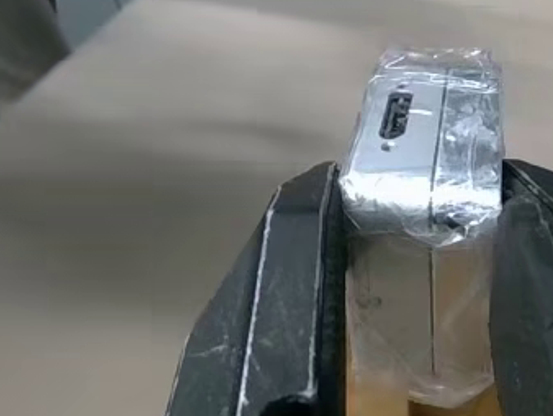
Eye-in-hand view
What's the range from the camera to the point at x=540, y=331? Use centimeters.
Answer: 6.4
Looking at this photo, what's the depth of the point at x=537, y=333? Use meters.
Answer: 0.065
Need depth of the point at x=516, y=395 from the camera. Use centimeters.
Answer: 7.3
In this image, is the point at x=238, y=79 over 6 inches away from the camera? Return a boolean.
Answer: True
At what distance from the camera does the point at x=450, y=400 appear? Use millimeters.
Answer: 113
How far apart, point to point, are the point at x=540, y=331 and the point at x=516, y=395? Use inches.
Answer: 0.5
